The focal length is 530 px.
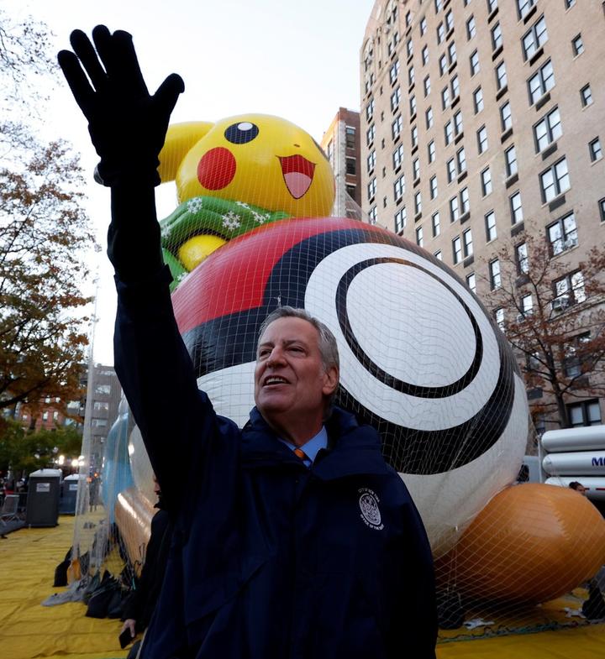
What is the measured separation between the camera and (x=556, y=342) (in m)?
17.3

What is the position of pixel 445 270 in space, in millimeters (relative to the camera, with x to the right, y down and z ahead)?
(1302, -535, 4785)

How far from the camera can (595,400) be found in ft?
68.1

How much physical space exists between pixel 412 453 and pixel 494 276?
2417 cm

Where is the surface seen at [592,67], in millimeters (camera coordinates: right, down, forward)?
(12345, -11148, 22391)

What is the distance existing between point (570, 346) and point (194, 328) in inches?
665

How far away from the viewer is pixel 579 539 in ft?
12.3

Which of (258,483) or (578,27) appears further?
(578,27)

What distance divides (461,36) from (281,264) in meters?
35.3

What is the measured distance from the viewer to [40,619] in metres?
5.28

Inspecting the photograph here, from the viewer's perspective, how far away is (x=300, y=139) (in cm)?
691

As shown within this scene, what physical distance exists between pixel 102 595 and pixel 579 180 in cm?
2330

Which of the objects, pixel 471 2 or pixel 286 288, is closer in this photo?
pixel 286 288

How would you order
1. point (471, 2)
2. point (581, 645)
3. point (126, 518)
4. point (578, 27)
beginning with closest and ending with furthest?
point (581, 645)
point (126, 518)
point (578, 27)
point (471, 2)

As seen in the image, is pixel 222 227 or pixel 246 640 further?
pixel 222 227

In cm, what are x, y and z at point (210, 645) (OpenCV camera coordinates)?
(-22, 75, 125)

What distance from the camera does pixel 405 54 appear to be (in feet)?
131

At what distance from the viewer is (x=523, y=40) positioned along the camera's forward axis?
89.1ft

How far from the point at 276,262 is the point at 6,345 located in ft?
45.1

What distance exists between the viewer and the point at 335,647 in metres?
1.31

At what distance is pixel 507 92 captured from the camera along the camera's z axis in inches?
1088

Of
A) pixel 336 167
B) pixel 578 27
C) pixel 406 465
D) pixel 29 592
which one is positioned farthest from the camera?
pixel 578 27

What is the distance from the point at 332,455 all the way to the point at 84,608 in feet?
17.9
